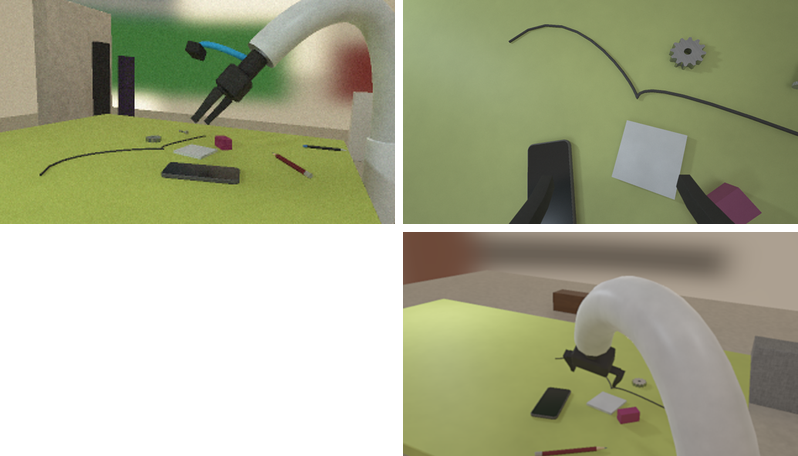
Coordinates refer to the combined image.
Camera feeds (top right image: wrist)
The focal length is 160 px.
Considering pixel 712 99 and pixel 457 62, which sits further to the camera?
pixel 457 62

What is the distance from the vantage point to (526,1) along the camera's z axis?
322 millimetres

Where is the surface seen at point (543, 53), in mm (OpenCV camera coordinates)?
(-101, -103, 281)

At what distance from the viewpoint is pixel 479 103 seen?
11.33 inches

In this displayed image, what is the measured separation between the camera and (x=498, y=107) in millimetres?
276

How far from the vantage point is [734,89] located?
200 mm

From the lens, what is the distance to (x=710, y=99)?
204mm

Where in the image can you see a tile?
(650, 158)

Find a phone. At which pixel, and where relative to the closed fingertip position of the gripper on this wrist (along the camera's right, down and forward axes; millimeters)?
[562, 173], offset (-64, 26, 84)

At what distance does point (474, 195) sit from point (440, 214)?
6.8cm

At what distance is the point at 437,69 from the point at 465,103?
126mm

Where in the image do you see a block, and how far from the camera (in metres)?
(734,203), 0.153 metres

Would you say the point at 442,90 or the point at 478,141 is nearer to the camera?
the point at 478,141

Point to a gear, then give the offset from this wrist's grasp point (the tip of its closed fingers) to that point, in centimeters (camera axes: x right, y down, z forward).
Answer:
[689,49], offset (10.9, -14.3, 8.5)

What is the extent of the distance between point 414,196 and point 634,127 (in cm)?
39.0

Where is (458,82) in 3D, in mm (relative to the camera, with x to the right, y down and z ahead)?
(-279, -59, 312)

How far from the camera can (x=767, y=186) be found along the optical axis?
171 mm

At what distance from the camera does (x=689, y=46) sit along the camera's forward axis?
21.5cm

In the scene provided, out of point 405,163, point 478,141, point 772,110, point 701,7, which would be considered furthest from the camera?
point 405,163

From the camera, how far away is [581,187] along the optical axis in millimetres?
214

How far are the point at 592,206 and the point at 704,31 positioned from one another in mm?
286
